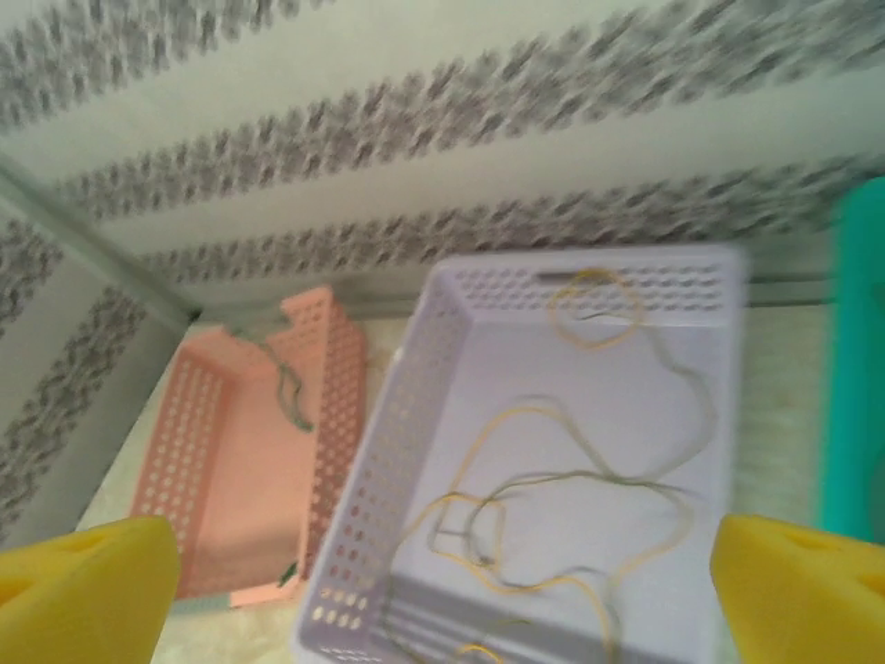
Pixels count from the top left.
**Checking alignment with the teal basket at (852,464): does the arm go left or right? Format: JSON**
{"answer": "right"}

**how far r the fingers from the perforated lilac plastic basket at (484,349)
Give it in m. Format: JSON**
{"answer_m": 0.435}

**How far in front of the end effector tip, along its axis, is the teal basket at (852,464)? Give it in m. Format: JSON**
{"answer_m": 0.142}

